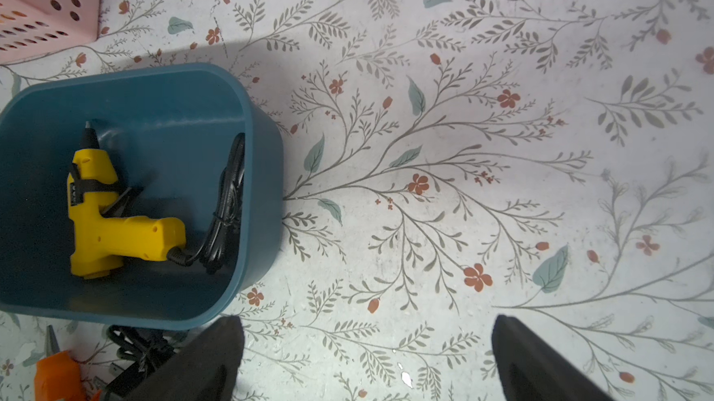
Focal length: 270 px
How far sideways must you move the gripper to be aligned with the yellow glue gun @ 104,210? 236 millimetres left.
In the approach direction, what's the distance between the fingertips and the yellow glue gun @ 104,210? 140 millimetres.
